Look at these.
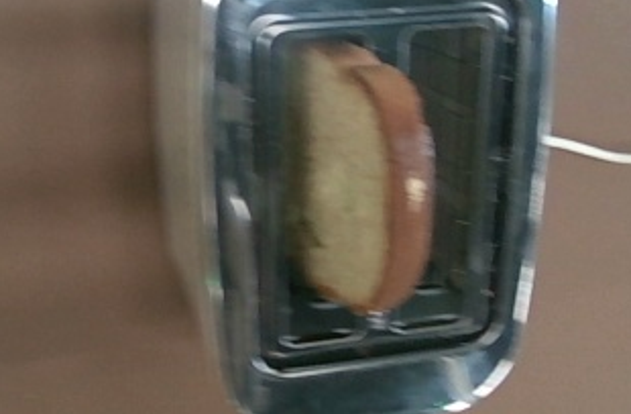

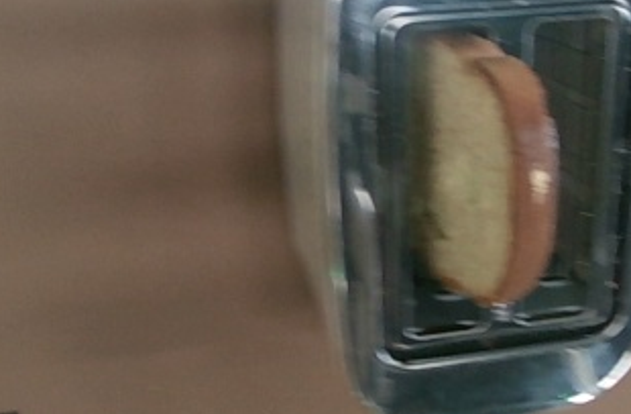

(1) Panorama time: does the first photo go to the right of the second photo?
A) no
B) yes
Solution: B)
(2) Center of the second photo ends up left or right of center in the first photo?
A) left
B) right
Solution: A)
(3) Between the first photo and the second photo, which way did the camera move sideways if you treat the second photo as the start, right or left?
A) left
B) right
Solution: B)
